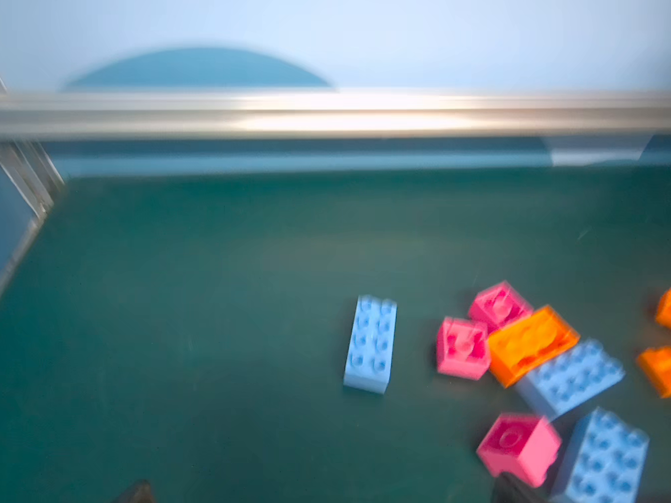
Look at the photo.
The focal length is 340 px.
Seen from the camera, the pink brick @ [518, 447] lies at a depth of 197 millimeters.
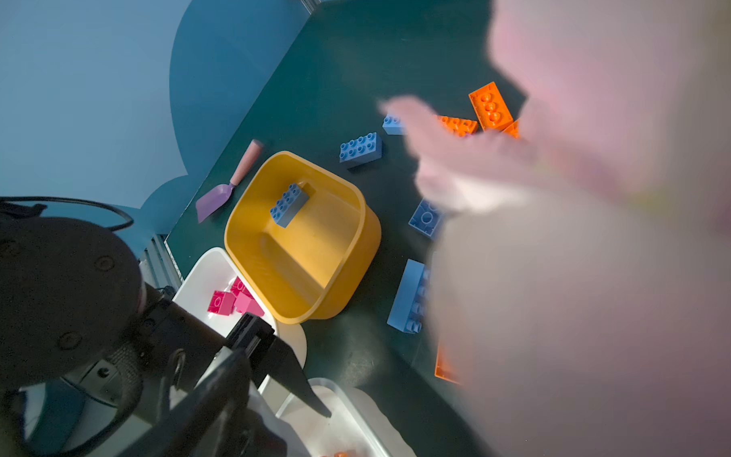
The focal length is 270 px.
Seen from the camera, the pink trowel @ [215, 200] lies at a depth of 586 millimeters.
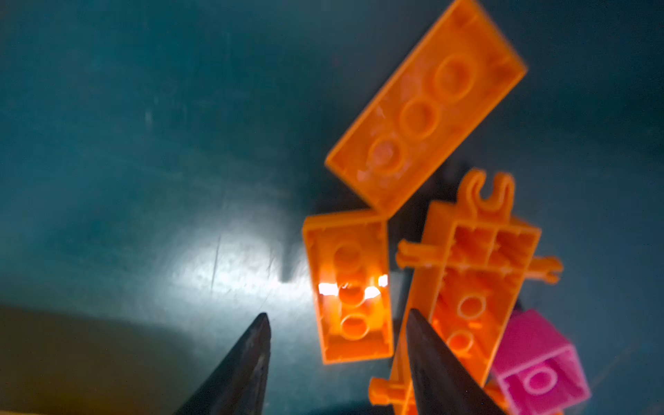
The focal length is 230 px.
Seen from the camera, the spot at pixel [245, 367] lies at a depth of 70 millimeters.
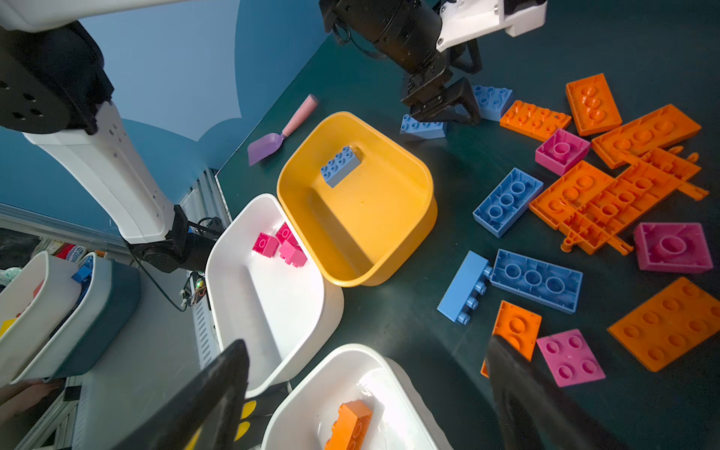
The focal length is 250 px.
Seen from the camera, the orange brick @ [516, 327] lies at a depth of 226 millimeters.
